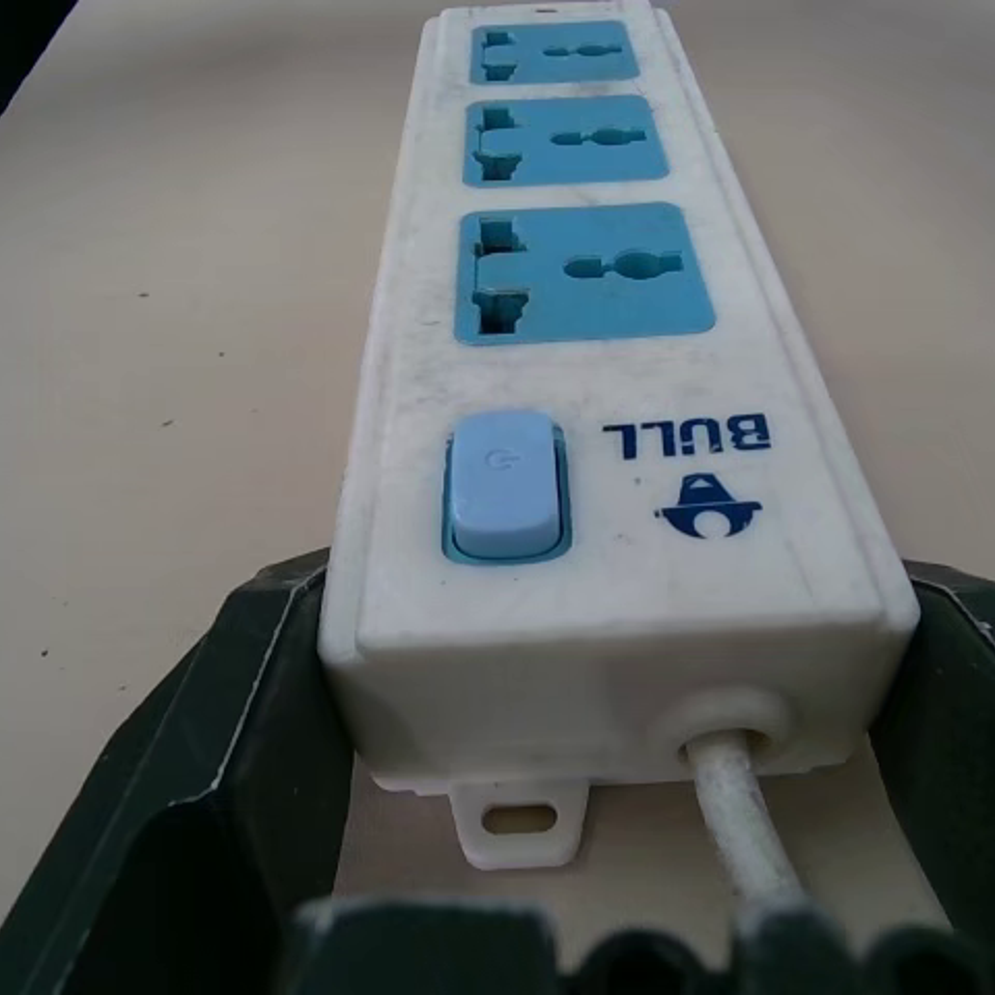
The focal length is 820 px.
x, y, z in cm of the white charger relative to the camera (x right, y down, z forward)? (0.7, 0.6, 7.7)
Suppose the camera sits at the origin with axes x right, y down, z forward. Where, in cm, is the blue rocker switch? (-0.4, 0.0, 7.9)
